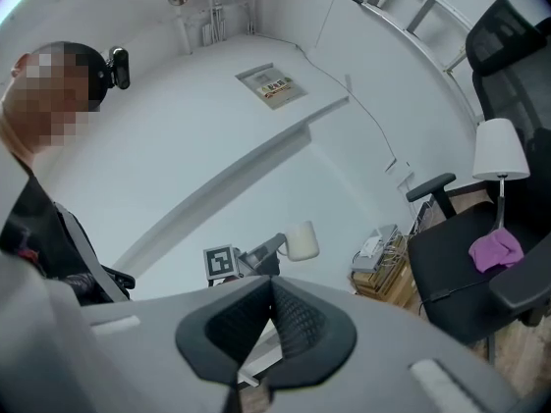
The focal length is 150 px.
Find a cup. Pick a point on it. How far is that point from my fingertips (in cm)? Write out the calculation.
Where the fingertips would meet: pixel (262, 273), depth ≈ 10.7 cm
Cup: pixel (301, 238), depth ≈ 34.9 cm
Forward = object depth - fingertip depth = 34.9 - 10.7 = 24.2 cm
Right of the fingertips ≈ 7.7 cm
Down from the fingertips ≈ 3.1 cm
Distance = sqrt(forward^2 + right^2 + down^2) = sqrt(24.2^2 + 7.7^2 + 3.1^2) = 25.6 cm
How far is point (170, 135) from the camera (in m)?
0.920
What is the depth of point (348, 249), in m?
1.096
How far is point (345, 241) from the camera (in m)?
1.106
